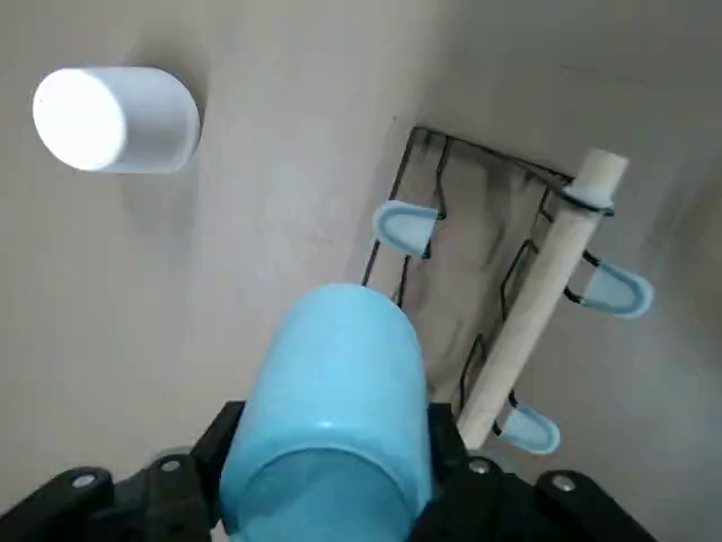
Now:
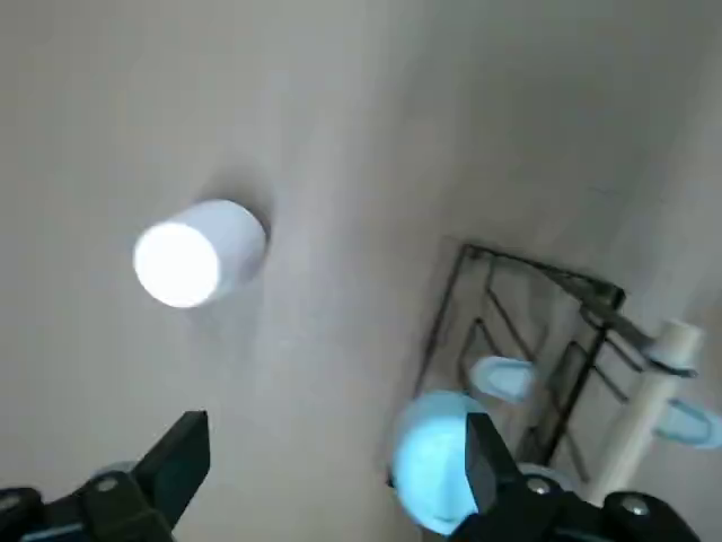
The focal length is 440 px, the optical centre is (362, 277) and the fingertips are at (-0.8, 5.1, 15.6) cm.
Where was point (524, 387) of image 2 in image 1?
[425, 239]
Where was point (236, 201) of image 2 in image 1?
[166, 70]
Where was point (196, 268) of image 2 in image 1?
[100, 124]
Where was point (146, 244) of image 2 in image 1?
[44, 89]
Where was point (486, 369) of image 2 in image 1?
[383, 215]
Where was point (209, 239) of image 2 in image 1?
[114, 92]
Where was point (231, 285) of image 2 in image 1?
[151, 158]
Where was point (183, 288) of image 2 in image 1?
[85, 147]
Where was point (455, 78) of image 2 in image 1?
out of view
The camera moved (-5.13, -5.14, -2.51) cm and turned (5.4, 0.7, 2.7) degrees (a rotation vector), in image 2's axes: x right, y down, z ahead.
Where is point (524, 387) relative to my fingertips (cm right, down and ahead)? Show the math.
Match in image 1: (425, 239)
Lens distortion: small
Without the rotation = (425, 239) rotated by (-5.4, -0.7, -2.7) degrees = (418, 278)
Parallax in y = 278 - 387 = -109 px
Pixels from centre = 278 - 277 = 1 px
Depth = (focal length * move down - pixels from centre * move ahead) / parallax = (440 * (-5.14) - 1 * (-2.51)) / (-109) = (-2261.6 - (-2.51)) / (-109) = -2259.09 / (-109) = 20.7 cm
Right of the camera = (x - centre x) * depth / focal length = (524 - 362) * 20.7 / 440 = 7.6 cm
Down from the camera = (y - centre y) * depth / focal length = (387 - 277) * 20.7 / 440 = 5.2 cm
From the fingertips = (right, down, depth) - fingertips = (7.6, 5.2, 20.7) - (-0.8, 5.1, 15.6) = (8.4, 0.1, 5.1) cm
Is that point where the fingertips would close? no
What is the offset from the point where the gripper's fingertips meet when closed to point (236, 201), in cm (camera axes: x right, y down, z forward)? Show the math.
Match in image 1: (166, 70)
Lens distortion: small
Without the rotation = (166, 70) rotated by (-5.4, -0.7, -2.7) degrees = (159, 127)
Parallax in x = 159 - 236 = -77 px
Pixels from centre = 159 - 362 = -203 px
Depth = (focal length * move right - pixels from centre * move ahead) / parallax = (440 * (-5.13) - (-203) * (-2.51)) / (-77) = (-2257.2 - 509.53) / (-77) = -2766.73 / (-77) = 35.9 cm
Right of the camera = (x - centre x) * depth / focal length = (236 - 362) * 35.9 / 440 = -10.3 cm
Down from the camera = (y - centre y) * depth / focal length = (201 - 277) * 35.9 / 440 = -6.2 cm
From the fingertips = (right, down, depth) - fingertips = (-10.3, -6.2, 35.9) - (-0.8, 5.1, 15.6) = (-9.5, -11.3, 20.3) cm
Is that point where the fingertips would close? no
